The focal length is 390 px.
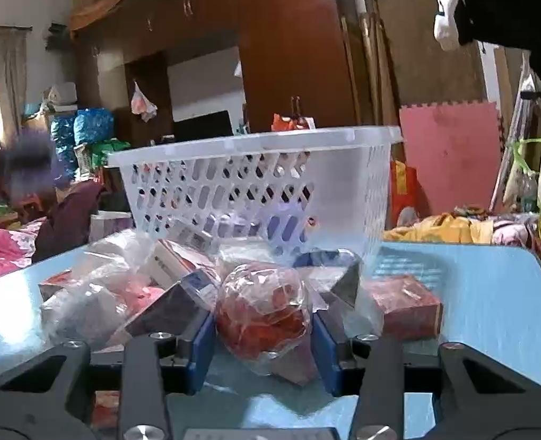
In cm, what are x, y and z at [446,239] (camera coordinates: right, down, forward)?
(44.8, 4.7, 94.2)

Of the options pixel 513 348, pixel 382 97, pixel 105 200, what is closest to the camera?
pixel 513 348

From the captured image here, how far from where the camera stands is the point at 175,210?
0.372m

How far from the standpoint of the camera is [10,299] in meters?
0.352

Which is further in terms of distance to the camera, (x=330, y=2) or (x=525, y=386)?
(x=330, y=2)

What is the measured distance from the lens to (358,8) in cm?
265.3

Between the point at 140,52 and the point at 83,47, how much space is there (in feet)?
2.776

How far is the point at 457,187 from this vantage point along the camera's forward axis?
8.416 ft

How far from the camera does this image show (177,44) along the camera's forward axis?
2.931 metres

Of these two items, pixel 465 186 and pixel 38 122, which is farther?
pixel 38 122

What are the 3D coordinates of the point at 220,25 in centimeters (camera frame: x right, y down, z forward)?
(-36.2, -143.9, 267.8)

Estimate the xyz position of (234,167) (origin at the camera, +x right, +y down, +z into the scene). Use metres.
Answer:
(-0.029, -0.043, 0.319)

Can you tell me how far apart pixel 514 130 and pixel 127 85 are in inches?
119.01

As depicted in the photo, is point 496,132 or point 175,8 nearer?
point 496,132

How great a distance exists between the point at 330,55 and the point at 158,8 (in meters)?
1.567

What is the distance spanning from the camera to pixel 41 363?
0.076 meters

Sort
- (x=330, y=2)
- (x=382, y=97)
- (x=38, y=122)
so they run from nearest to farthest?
(x=330, y=2)
(x=382, y=97)
(x=38, y=122)

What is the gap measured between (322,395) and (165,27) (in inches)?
129.81

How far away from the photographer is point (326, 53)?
2398 mm

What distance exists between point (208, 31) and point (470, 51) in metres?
1.945

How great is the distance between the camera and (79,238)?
1.262 m

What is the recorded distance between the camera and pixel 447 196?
8.563ft

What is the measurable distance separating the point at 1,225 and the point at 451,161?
3.347 m
